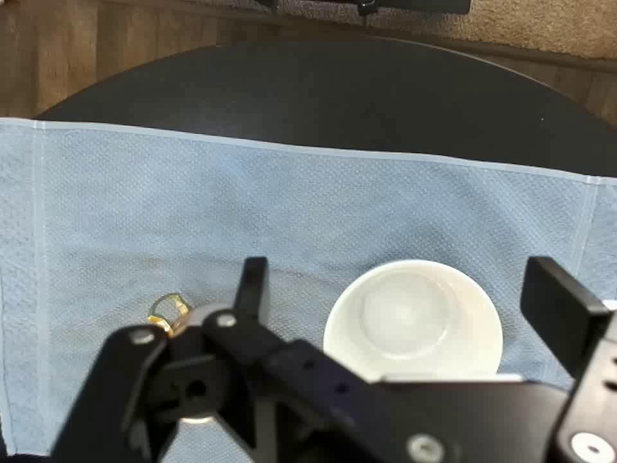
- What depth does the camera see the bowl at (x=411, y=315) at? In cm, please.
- approx. 48.2 centimeters
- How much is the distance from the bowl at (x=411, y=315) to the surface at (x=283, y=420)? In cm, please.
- approx. 40.0 centimeters
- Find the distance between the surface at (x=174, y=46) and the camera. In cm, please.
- approx. 117.4 centimeters
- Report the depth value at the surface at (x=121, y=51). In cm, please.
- approx. 118.6 centimeters
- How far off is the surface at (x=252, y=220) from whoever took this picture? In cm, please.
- approx. 48.7 centimeters
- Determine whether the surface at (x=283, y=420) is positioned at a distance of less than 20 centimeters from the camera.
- yes
